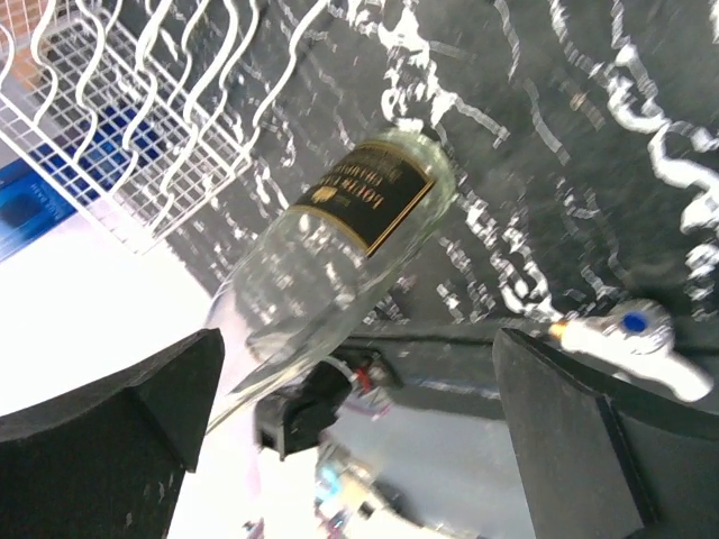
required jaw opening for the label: 56 mm.
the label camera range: 291 mm.
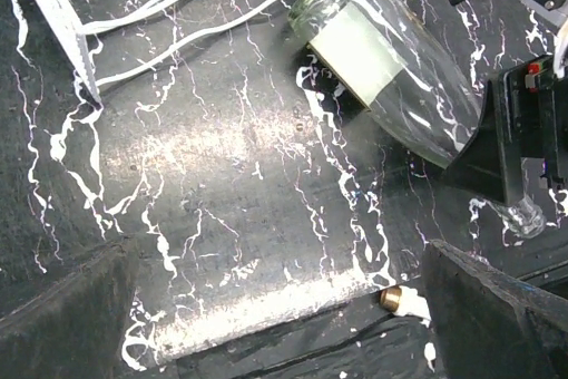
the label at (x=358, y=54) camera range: 393 mm.
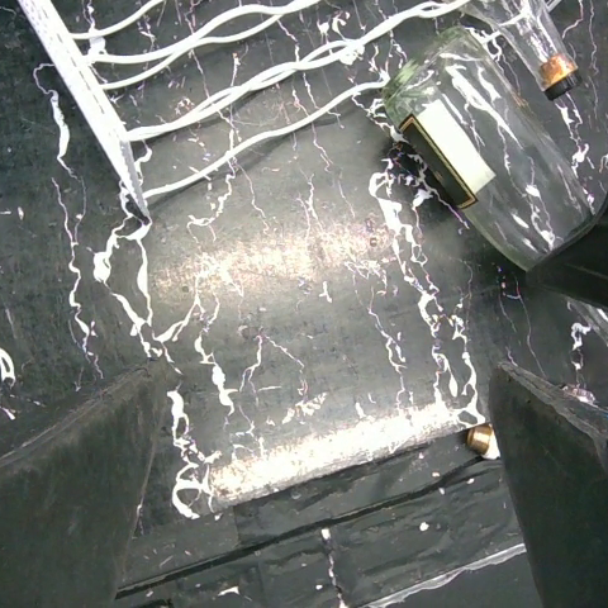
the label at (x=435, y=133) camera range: 394 mm.
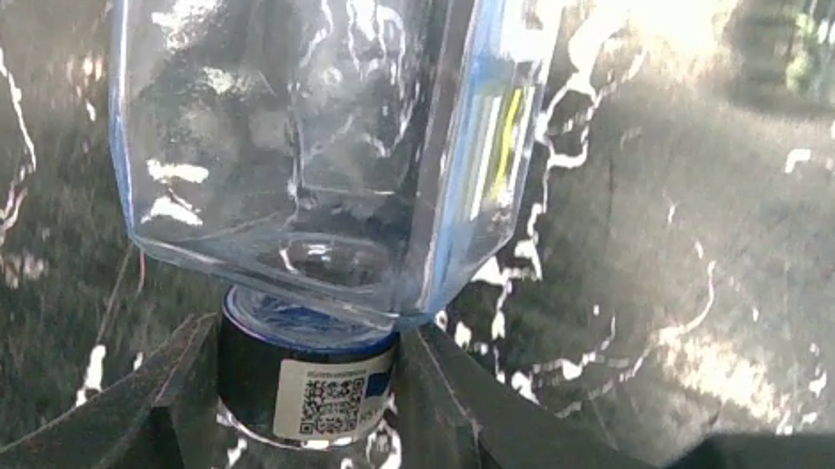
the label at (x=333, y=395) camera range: 131 mm.
